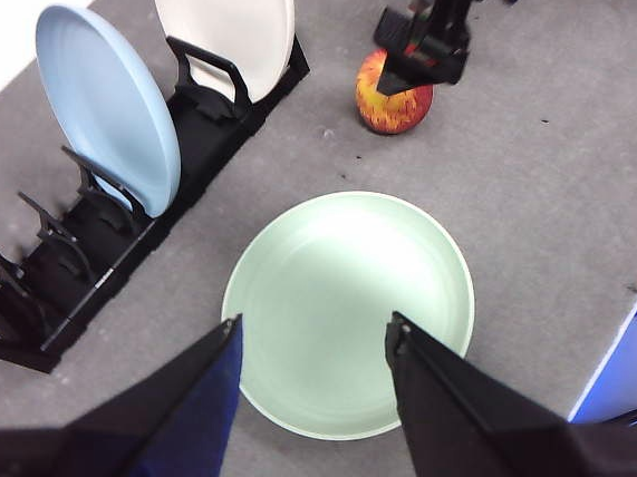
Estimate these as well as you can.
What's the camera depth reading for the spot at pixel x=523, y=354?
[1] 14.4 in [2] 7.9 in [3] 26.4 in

1

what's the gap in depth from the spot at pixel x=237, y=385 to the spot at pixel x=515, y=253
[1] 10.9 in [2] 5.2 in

1

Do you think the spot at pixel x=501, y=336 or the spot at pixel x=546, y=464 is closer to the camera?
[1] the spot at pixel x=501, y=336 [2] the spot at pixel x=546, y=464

2

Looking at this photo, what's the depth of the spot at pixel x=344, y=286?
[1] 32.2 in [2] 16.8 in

2

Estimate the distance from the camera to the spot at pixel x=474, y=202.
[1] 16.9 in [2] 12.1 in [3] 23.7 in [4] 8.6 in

1

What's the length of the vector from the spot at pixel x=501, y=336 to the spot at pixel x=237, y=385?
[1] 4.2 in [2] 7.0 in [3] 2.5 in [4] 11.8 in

4

